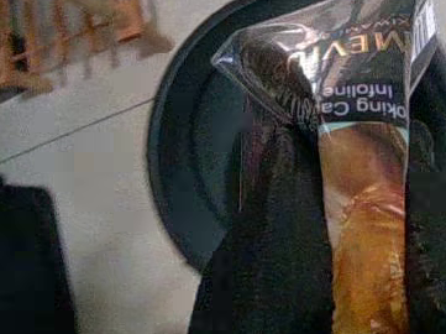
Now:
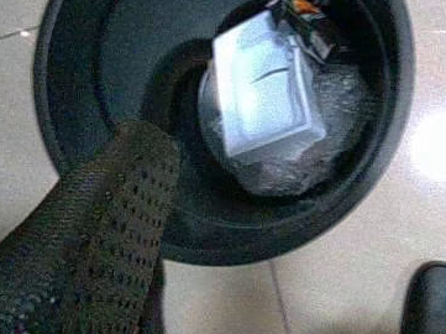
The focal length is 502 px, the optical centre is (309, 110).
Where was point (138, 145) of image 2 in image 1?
on the gripper
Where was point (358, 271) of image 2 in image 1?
hidden
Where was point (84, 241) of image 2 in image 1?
on the gripper
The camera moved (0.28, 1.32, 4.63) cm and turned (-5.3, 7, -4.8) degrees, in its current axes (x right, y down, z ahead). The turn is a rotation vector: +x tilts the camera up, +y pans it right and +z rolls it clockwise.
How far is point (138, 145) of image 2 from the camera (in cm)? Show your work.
In image 1: it moves with the camera, so can't triangulate
Estimated depth ≈ 8.7 cm
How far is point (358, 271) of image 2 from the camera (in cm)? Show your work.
In image 1: hidden, so can't triangulate
Estimated depth ≈ 53.4 cm
